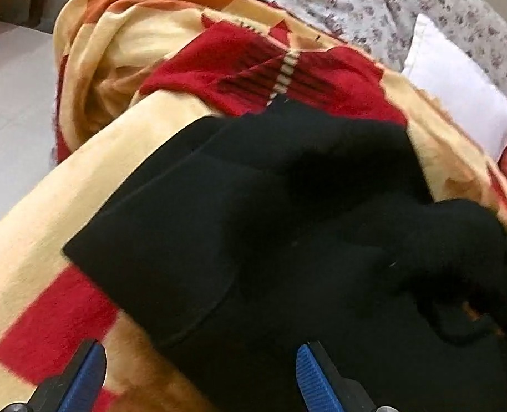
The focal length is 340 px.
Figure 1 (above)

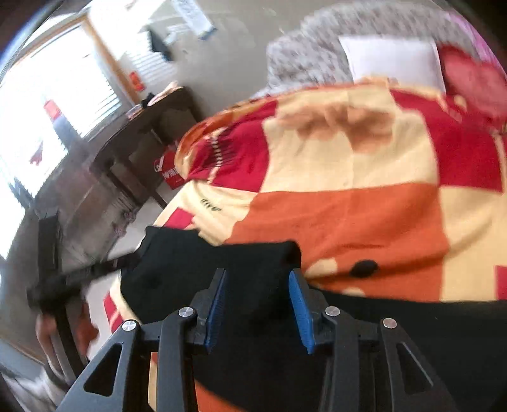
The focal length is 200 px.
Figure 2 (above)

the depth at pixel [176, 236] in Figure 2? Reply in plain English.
The photo places pixel [176, 236] in Figure 2 at a depth of 26.0 cm.

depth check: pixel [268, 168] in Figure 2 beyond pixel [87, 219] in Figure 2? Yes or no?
no

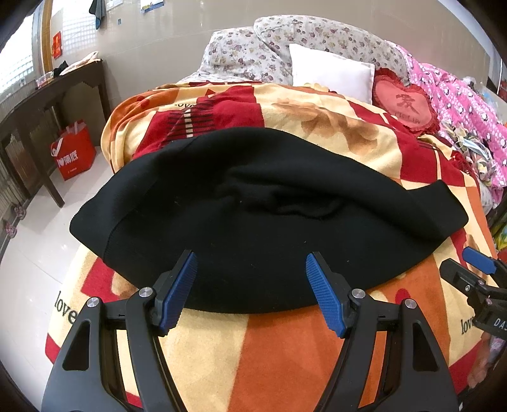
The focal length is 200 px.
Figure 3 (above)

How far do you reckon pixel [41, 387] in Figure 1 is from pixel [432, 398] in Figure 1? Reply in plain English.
The real-world distance between pixel [41, 387] in Figure 1 and pixel [432, 398] in Figure 1 is approximately 20.1 cm.

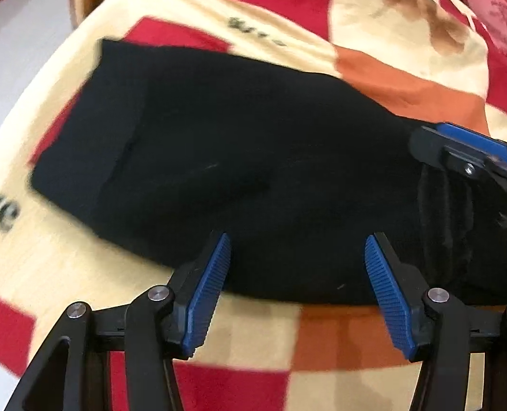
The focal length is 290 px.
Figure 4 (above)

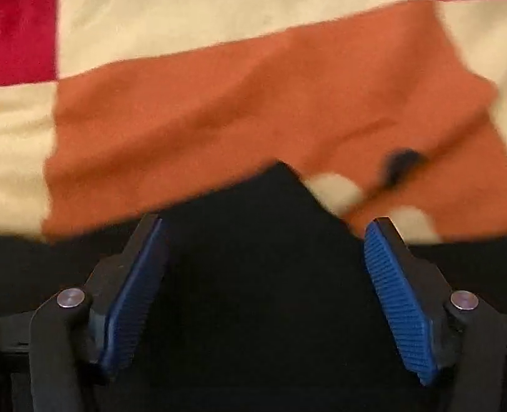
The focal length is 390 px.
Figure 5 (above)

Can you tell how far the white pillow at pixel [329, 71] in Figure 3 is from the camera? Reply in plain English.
The z-distance from the camera to the white pillow at pixel [329, 71] in Figure 3 is 60.3 cm.

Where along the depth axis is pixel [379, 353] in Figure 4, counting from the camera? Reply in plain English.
Pixel [379, 353] in Figure 4 appears at a camera distance of 16.1 cm.

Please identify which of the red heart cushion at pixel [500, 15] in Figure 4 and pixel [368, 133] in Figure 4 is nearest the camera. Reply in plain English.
In the depth comparison of the red heart cushion at pixel [500, 15] in Figure 4 and pixel [368, 133] in Figure 4, the closer one is pixel [368, 133] in Figure 4.

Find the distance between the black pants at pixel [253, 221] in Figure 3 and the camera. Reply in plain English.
The black pants at pixel [253, 221] in Figure 3 lies at roughly 20.2 cm from the camera.

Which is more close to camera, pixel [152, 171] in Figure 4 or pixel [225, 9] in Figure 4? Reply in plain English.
Comparing pixel [152, 171] in Figure 4 with pixel [225, 9] in Figure 4, the nearer to the camera is pixel [152, 171] in Figure 4.

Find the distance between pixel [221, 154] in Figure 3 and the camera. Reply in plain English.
The photo places pixel [221, 154] in Figure 3 at a depth of 22.1 cm.

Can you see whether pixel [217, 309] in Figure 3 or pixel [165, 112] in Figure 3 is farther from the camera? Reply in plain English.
Looking at pixel [217, 309] in Figure 3 and pixel [165, 112] in Figure 3, the one further back is pixel [165, 112] in Figure 3.

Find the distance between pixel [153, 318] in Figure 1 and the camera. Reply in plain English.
The distance between the lens and pixel [153, 318] in Figure 1 is 11.7 cm.

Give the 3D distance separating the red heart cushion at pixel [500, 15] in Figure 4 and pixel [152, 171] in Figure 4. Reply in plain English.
The real-world distance between the red heart cushion at pixel [500, 15] in Figure 4 and pixel [152, 171] in Figure 4 is approximately 109.2 cm.

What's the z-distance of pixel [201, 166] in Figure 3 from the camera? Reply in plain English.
Relative to the camera, pixel [201, 166] in Figure 3 sits at a depth of 20.9 cm.

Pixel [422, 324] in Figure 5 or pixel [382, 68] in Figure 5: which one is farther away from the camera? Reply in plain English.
Comparing pixel [382, 68] in Figure 5 and pixel [422, 324] in Figure 5, the more distant object is pixel [382, 68] in Figure 5.

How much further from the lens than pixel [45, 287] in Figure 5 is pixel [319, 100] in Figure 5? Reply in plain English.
Relative to pixel [45, 287] in Figure 5, pixel [319, 100] in Figure 5 is further back by 7.4 cm.

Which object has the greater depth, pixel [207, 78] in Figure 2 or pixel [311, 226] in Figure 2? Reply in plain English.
Measured from the camera, the farther of pixel [207, 78] in Figure 2 and pixel [311, 226] in Figure 2 is pixel [207, 78] in Figure 2.

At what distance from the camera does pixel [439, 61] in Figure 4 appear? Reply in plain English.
From where the picture was taken, pixel [439, 61] in Figure 4 is about 28.4 cm away.

